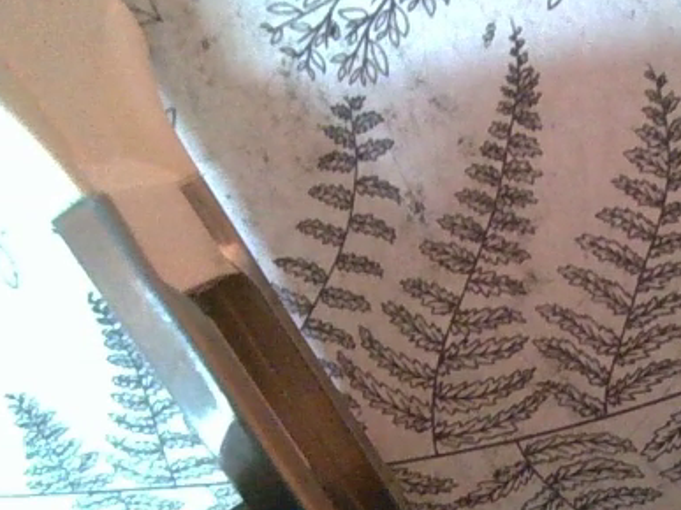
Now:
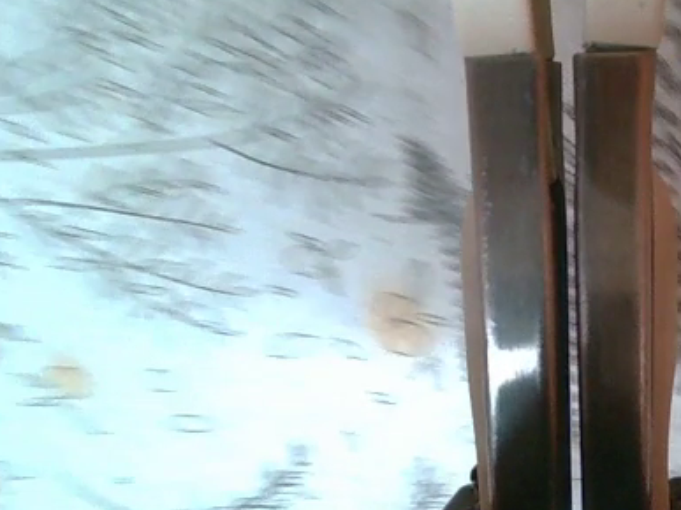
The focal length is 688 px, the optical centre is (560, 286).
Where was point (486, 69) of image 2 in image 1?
moved
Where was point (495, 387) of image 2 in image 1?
moved
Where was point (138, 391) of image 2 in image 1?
out of view
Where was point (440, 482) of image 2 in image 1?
out of view
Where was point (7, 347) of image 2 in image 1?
out of view
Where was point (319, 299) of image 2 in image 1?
out of view
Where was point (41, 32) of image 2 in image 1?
out of view
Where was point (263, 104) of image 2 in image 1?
out of view
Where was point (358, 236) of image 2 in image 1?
out of view
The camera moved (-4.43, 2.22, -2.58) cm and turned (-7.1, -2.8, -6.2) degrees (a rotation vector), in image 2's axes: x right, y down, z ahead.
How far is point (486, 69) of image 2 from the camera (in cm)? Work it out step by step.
Match in image 1: it moved, so can't triangulate
Depth by eye ≈ 7.2 cm
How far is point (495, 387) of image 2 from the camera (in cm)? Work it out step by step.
Match in image 1: it moved, so can't triangulate
Depth by eye ≈ 7.5 cm
